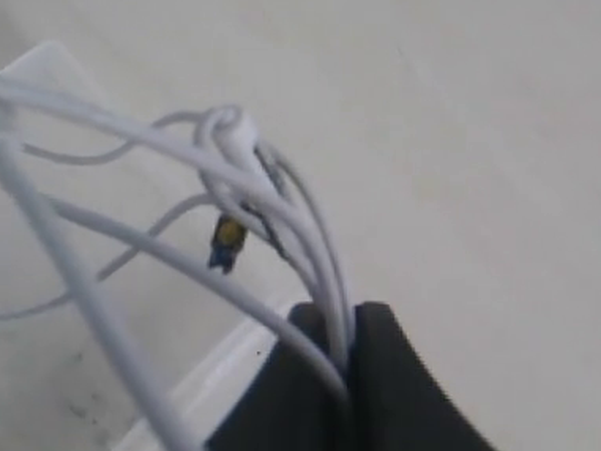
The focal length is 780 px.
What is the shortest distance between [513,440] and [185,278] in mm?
111

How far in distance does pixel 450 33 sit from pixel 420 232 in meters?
0.08

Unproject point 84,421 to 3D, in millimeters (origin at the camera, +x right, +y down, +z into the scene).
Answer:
(-54, 48, 205)

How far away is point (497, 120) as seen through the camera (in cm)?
27.9

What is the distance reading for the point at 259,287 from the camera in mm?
230

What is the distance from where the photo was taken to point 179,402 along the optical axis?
213 millimetres

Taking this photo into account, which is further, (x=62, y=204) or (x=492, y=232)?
(x=492, y=232)

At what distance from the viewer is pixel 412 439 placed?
82 millimetres

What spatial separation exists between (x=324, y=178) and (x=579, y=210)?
0.322 feet

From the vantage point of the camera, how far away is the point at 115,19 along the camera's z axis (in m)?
0.24

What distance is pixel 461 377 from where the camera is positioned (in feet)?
0.80

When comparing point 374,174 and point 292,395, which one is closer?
point 292,395

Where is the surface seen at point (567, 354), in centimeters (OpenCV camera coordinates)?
(8.7, 4.2, 25.8)

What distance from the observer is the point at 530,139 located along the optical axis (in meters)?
0.28

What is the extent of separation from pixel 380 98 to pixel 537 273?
80 mm

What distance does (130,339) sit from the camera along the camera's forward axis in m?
0.21

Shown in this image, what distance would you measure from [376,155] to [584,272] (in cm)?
8.4

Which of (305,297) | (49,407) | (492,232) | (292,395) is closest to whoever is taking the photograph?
(292,395)

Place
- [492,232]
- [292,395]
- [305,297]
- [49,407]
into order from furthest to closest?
[492,232] → [305,297] → [49,407] → [292,395]

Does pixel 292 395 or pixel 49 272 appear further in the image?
pixel 49 272

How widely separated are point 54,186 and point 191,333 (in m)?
0.06

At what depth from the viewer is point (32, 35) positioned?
23.3 centimetres

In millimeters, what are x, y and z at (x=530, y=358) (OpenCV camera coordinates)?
(74, 42, 253)
